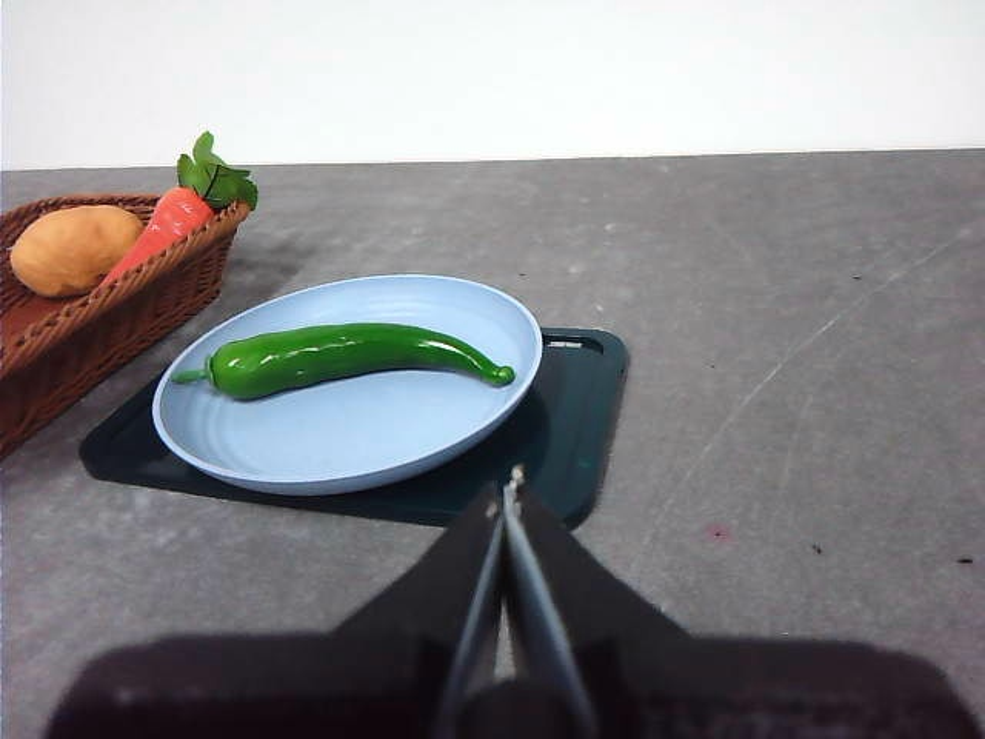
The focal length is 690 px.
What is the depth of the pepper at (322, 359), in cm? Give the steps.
Actual size ≈ 14.6 cm
Edges: (204, 366), (479, 351)
Apparent size = √((479 − 204)² + (366 − 351)²) = 275 px
Depth = focal length × actual size / apparent size = 690 × 14.6 / 275 = 36.6 cm
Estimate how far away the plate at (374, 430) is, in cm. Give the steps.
Actual size ≈ 18.8 cm
Edges: (155, 428), (541, 343)
Apparent size = √((541 − 155)² + (428 − 343)²) = 395 px
Depth = focal length × actual size / apparent size = 690 × 18.8 / 395 = 32.8 cm
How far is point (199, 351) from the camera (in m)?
0.384
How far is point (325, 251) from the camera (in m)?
0.578
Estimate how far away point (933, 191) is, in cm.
55.9
